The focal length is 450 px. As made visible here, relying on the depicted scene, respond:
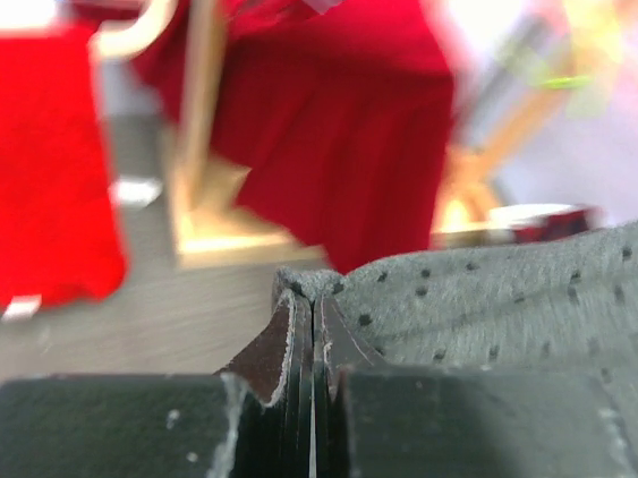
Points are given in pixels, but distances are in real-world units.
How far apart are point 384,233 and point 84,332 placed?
377 millimetres

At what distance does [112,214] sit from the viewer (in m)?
0.454

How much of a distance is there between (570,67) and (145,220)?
2.132ft

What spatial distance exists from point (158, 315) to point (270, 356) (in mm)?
525

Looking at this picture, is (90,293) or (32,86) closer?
(32,86)

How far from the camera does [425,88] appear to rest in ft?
1.310

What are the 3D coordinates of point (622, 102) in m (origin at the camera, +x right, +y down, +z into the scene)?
(0.522, -0.235, 0.759)

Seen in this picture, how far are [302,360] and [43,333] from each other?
54.3cm

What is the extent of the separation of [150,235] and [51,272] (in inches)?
7.28

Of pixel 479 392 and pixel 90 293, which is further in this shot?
pixel 90 293

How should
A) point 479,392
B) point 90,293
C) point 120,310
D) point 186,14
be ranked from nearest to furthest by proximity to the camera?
point 479,392
point 186,14
point 90,293
point 120,310

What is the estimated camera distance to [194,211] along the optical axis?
66.0 centimetres

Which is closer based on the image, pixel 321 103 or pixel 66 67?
pixel 66 67

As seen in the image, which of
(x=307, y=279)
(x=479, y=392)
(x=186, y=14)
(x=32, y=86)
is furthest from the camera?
(x=186, y=14)

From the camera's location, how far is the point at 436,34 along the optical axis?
35.5 centimetres

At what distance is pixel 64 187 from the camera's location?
15.53 inches

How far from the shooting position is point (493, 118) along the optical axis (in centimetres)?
101.0

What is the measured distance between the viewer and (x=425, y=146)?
0.424 meters

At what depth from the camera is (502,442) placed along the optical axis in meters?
0.031

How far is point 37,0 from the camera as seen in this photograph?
0.303m

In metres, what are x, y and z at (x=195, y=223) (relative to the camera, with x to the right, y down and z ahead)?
(-0.181, -0.022, 0.652)

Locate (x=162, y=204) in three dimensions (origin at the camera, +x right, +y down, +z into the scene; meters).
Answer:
(-0.232, -0.051, 0.660)

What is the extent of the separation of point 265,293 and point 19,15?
0.424 m
